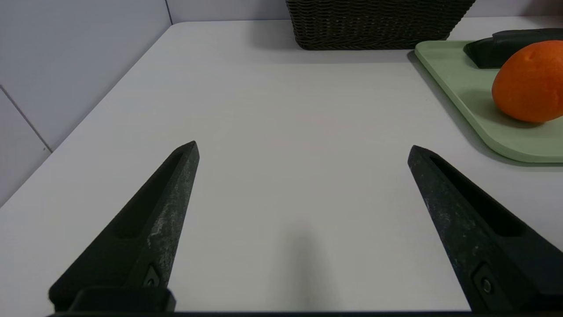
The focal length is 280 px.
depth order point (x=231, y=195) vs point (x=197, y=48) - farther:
point (x=197, y=48)
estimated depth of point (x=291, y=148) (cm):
27.2
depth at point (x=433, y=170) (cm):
10.4
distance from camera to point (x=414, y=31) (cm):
41.7
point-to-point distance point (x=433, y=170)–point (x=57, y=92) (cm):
34.4
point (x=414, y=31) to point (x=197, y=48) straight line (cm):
33.9
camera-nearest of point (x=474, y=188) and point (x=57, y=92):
point (x=474, y=188)
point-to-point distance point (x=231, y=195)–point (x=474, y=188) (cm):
17.4
